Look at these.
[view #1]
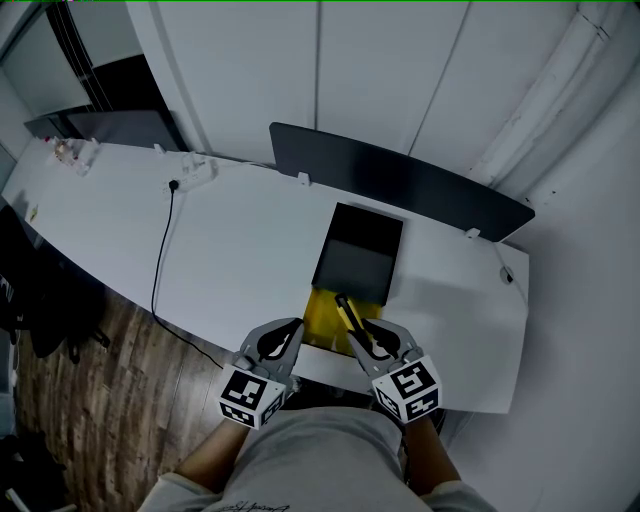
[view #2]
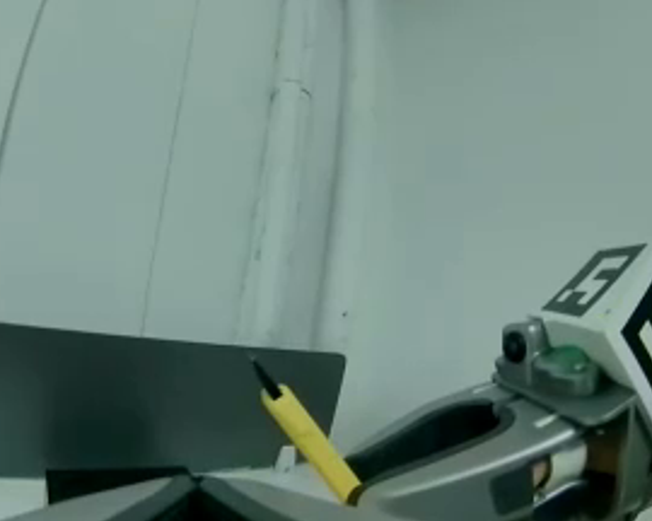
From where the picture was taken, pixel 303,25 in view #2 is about 32 inches away.
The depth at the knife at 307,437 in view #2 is 6 inches.
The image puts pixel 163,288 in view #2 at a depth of 25 inches.
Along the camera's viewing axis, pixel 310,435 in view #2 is 6 inches out.
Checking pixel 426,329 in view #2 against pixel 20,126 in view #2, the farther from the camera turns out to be pixel 426,329 in view #2.
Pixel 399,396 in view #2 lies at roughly 36 inches from the camera.
